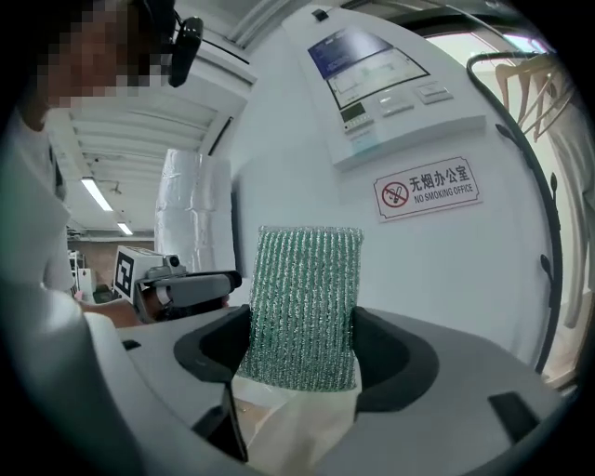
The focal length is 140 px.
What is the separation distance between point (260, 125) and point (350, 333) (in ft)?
3.258

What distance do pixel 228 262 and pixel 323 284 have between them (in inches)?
25.27

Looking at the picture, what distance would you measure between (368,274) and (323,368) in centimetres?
31.6

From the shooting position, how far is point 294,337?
0.262ft

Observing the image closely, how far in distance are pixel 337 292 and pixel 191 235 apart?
662mm

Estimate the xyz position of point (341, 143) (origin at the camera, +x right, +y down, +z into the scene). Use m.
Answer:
(0.116, -0.263, 0.336)

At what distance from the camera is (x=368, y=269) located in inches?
13.19

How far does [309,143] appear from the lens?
1.519 ft

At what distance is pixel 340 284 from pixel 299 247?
1.48 inches

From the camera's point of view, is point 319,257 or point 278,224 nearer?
point 319,257

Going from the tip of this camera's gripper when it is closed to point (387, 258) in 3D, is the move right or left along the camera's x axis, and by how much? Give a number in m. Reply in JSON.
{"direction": "right", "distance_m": 0.219}

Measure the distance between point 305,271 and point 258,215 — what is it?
0.596 m

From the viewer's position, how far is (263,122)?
66.9cm

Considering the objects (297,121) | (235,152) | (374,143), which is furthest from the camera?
(235,152)

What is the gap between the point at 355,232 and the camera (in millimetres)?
96

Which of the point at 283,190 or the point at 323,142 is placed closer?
the point at 323,142

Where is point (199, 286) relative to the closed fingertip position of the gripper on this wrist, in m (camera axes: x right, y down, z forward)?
(-0.104, 0.000, 0.025)

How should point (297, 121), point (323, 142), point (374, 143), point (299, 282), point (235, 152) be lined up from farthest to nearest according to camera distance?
1. point (235, 152)
2. point (297, 121)
3. point (323, 142)
4. point (374, 143)
5. point (299, 282)

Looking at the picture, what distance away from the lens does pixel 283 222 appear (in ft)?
1.765

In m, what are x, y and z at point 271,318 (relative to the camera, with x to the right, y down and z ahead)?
(-0.019, 0.053, 0.085)

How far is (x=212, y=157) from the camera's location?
2.086 feet

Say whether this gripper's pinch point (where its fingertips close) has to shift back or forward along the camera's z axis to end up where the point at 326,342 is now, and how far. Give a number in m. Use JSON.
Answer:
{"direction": "back", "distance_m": 0.028}

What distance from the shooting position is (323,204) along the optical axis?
0.429 m

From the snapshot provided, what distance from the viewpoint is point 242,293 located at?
567 mm

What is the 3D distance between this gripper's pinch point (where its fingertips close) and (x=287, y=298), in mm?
22

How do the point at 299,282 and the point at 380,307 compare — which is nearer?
the point at 299,282

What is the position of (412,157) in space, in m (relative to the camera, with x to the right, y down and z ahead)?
(0.273, -0.196, 0.257)
